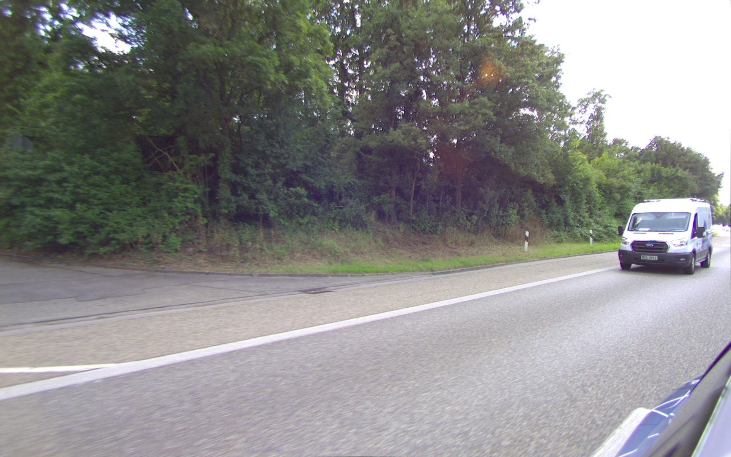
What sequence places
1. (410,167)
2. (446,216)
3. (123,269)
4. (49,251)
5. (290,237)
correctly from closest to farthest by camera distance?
(123,269), (49,251), (290,237), (410,167), (446,216)

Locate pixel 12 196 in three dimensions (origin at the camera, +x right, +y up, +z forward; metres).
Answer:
(-8.69, 0.65, 9.43)

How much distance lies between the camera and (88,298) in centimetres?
690

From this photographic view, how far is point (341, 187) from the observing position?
1532 centimetres

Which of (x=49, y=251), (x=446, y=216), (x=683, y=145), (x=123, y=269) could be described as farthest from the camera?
(x=683, y=145)

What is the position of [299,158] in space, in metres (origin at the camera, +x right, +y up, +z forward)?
(-2.12, 2.19, 13.12)

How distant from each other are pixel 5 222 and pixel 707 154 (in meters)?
100.0

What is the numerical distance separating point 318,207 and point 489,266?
669 cm

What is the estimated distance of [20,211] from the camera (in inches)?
372

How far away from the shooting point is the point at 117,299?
7.01m

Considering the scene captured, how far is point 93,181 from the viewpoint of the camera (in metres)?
9.39

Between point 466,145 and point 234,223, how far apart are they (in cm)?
1095

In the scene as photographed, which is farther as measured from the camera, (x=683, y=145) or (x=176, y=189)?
(x=683, y=145)

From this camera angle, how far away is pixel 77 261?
30.5 ft

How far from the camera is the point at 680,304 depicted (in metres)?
7.20

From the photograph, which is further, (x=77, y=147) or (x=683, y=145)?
(x=683, y=145)

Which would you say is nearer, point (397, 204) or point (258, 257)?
point (258, 257)

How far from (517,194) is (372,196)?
1387cm

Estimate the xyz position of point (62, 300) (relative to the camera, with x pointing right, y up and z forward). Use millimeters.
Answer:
(-5330, -1313, 6748)

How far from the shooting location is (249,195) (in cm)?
1398

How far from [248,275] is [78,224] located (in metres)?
4.27

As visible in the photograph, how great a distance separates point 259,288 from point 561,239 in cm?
2255

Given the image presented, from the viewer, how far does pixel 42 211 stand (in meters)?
9.12
